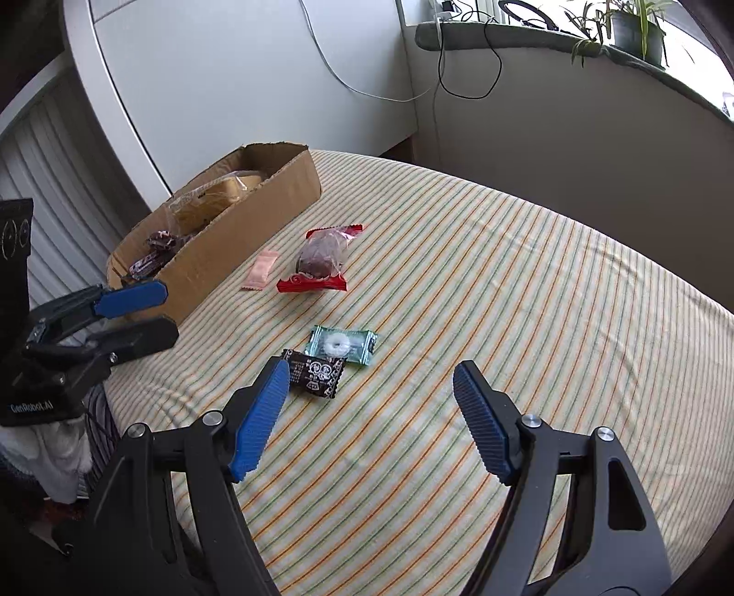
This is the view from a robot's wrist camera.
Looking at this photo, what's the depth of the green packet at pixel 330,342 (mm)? ~190 millimeters
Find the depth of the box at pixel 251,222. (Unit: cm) ~25 centimeters
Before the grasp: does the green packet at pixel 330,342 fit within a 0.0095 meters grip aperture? no
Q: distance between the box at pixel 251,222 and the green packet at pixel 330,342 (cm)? ~15 centimeters
